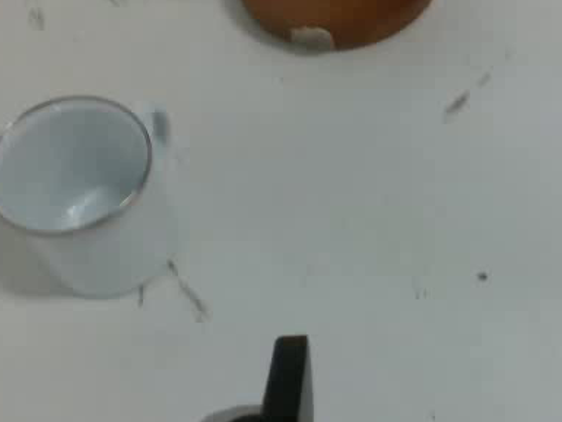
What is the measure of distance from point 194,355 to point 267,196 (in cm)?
10.6

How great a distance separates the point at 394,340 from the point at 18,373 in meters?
0.200

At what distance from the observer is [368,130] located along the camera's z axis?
53.9 centimetres

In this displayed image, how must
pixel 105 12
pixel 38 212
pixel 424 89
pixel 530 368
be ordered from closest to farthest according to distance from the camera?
pixel 530 368, pixel 38 212, pixel 424 89, pixel 105 12

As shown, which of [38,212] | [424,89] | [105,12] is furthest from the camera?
[105,12]

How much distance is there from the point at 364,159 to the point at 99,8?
220mm

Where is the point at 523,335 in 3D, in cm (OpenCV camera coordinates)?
(12.8, 6.5, 45.5)

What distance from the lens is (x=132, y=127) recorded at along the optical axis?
0.473 m

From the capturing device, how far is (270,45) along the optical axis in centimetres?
58.3

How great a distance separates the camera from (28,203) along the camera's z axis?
1.588ft

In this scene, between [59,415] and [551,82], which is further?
[551,82]

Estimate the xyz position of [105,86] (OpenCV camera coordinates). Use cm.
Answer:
(-11.1, -7.9, 58.1)

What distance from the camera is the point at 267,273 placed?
49.4 centimetres

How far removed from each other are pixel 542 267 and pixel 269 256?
15.2 cm

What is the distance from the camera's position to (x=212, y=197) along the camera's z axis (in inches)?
20.69

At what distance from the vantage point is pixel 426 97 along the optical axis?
547 millimetres

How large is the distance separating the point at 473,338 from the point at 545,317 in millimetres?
40

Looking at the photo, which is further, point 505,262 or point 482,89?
point 482,89

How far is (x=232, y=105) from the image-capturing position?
561 millimetres

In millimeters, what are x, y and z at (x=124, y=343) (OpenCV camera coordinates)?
(-84, 72, 482)

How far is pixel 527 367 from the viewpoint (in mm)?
445

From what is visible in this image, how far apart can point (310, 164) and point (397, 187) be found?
0.055 metres
